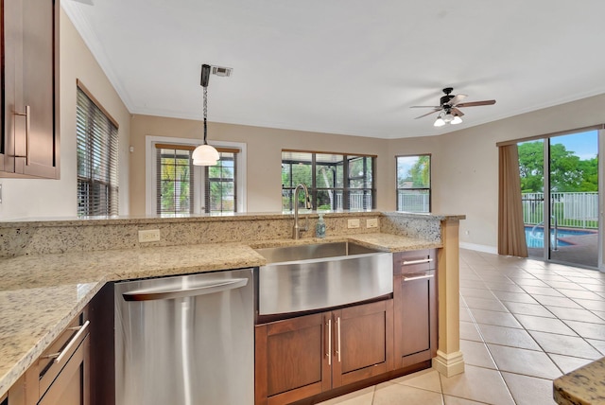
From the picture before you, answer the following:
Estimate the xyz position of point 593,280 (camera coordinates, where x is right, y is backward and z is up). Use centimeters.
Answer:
(396, -385, -106)

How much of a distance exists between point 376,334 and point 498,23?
9.47 feet

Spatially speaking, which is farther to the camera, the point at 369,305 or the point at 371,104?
the point at 371,104

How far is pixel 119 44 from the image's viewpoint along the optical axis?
2.86 metres

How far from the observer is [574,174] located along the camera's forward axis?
466 cm

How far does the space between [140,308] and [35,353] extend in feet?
2.07

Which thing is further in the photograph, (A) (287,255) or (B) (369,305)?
(A) (287,255)

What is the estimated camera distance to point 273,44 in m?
2.90

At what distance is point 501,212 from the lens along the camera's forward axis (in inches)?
215

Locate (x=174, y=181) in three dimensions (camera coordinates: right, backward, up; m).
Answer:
(-2.32, -5.11, 0.38)

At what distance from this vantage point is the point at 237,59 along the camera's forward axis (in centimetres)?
319

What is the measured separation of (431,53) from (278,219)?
2533 millimetres

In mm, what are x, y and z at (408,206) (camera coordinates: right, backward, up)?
(2644, -7023, -106)

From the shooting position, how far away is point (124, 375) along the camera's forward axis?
48.0 inches

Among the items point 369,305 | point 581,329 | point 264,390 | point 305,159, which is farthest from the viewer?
point 305,159

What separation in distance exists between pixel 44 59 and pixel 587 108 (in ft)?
20.8

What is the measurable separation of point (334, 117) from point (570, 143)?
3989mm

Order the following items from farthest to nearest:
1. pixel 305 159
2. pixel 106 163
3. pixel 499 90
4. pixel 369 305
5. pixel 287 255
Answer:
1. pixel 305 159
2. pixel 499 90
3. pixel 106 163
4. pixel 287 255
5. pixel 369 305

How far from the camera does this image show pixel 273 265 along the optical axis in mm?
1509

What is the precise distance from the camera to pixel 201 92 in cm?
415

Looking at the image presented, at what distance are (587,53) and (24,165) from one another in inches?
194

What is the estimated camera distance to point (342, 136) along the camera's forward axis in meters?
6.55

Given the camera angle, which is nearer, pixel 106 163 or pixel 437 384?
pixel 437 384
